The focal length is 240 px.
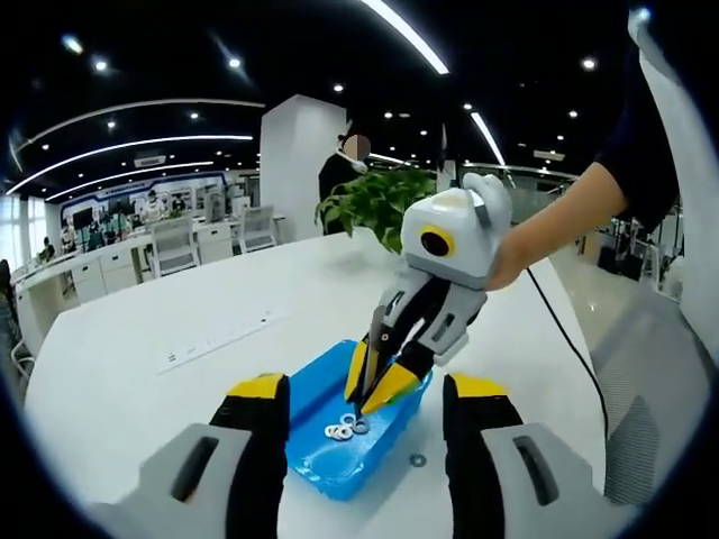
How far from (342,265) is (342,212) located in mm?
185

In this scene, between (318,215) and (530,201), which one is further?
(530,201)

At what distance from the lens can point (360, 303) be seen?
51.5 centimetres

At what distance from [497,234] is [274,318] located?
0.420 metres

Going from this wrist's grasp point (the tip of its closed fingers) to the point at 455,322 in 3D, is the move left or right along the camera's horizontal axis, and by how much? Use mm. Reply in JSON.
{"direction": "right", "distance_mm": 66}

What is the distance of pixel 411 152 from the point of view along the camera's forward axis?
5.063 m

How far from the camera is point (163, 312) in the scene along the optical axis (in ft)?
1.371

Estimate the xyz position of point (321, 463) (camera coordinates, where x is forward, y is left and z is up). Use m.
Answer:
(0.166, 0.040, -0.183)

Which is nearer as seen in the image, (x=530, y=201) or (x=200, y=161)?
(x=200, y=161)

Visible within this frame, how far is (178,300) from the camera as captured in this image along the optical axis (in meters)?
0.487

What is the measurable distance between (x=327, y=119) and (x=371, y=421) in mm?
3901

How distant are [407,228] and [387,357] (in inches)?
4.03

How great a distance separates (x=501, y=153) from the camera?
177.30 inches

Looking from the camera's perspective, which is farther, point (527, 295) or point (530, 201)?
point (530, 201)

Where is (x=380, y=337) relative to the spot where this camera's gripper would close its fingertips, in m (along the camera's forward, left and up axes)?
(0.067, -0.009, 0.005)

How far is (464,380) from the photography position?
3.61 inches

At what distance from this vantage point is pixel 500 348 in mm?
333

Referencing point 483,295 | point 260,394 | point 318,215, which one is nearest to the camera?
point 260,394

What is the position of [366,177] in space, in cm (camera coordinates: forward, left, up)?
(75.0, -0.7, 30.8)

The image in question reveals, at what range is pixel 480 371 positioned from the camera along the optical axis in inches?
11.43

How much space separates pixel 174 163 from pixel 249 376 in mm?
6002

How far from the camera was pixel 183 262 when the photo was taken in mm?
1844

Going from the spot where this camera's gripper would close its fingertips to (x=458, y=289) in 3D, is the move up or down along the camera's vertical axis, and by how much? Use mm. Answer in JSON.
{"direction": "up", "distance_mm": 43}

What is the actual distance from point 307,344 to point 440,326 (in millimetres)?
260

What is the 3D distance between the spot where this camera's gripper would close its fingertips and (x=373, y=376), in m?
0.054

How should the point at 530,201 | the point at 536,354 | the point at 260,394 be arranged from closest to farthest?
the point at 260,394 → the point at 536,354 → the point at 530,201

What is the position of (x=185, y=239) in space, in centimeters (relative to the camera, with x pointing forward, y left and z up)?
(185.6, 177.8, 30.3)
